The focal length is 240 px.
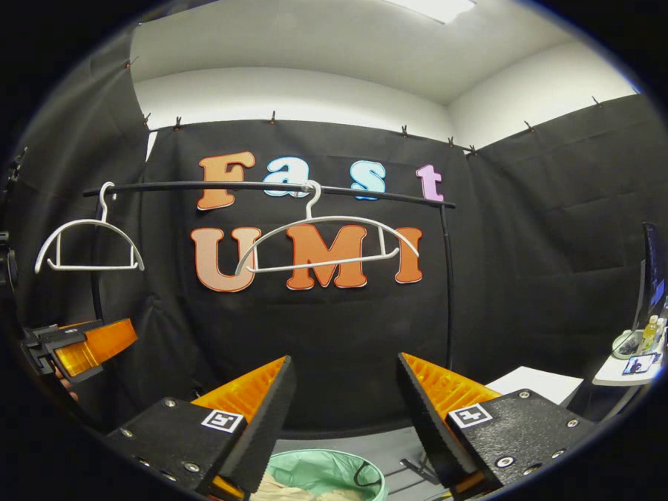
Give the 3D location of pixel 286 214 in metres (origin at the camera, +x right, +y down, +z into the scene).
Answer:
(-0.225, -0.196, 1.103)

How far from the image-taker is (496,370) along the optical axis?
1.08 m

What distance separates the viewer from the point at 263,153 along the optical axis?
110.1 cm

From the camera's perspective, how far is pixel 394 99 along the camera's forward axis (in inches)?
83.19

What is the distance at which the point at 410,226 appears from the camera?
1.27m

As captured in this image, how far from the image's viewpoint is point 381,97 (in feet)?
6.78

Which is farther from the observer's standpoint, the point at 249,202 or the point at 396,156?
the point at 396,156

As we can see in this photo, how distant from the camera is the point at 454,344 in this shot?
1231 mm

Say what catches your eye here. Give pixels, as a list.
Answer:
- green-lined hamper (327,471)
- white sheet (535,382)
- cream clothes (298,497)
- small table (613,372)

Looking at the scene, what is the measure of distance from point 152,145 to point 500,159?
6.998ft

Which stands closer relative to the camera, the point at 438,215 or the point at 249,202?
the point at 249,202

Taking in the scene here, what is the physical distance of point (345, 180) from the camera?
1.19m

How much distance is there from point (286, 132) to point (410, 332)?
1412 millimetres

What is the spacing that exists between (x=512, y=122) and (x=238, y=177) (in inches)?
91.93

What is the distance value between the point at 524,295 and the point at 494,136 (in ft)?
5.67

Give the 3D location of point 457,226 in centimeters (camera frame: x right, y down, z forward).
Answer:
(77.4, -17.0, 133.8)

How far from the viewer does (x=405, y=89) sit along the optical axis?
2.12 meters
